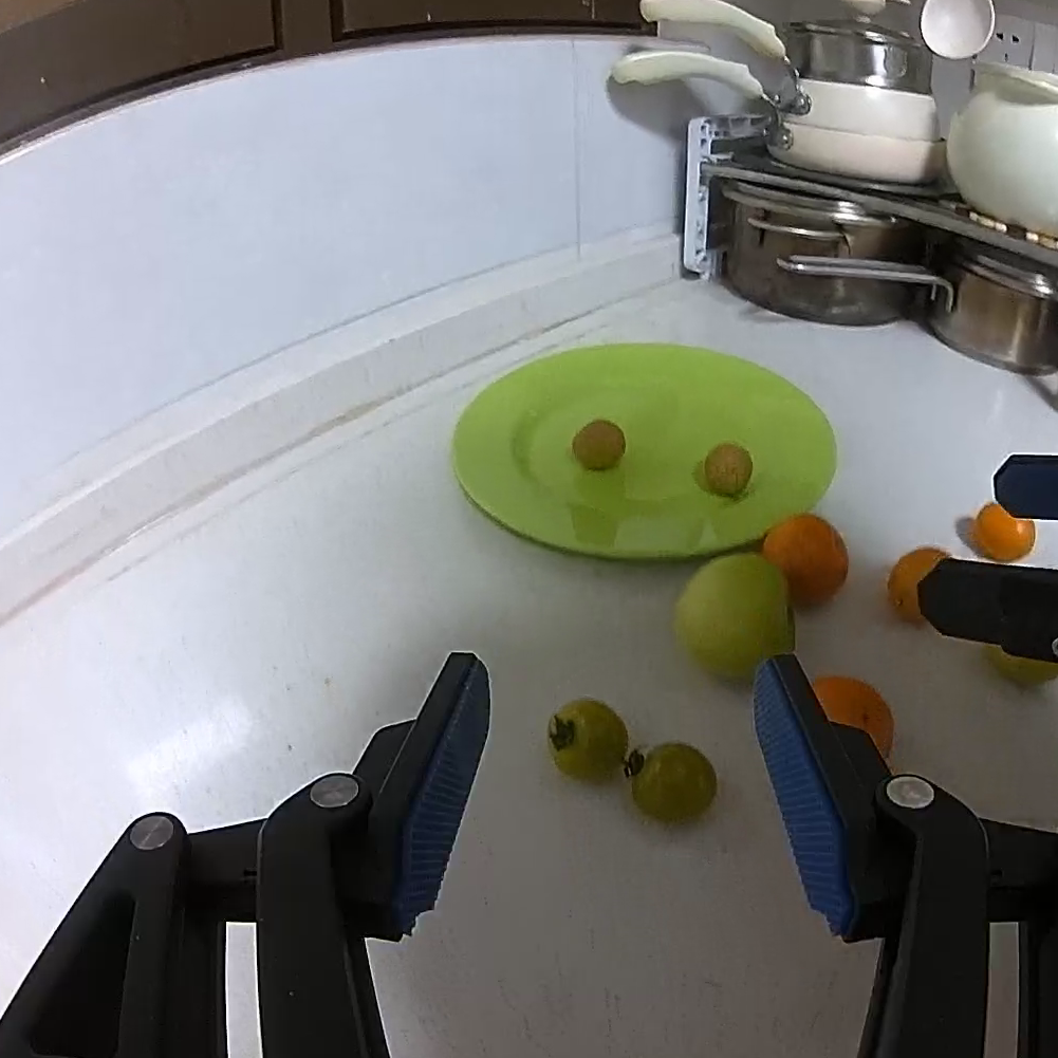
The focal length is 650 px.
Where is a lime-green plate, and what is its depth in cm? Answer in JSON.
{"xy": [679, 403], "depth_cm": 42.5}
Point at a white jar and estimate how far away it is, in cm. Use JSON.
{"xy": [1031, 150], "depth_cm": 35.0}
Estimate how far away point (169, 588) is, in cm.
29.4
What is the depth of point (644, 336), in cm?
52.3
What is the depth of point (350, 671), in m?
0.259
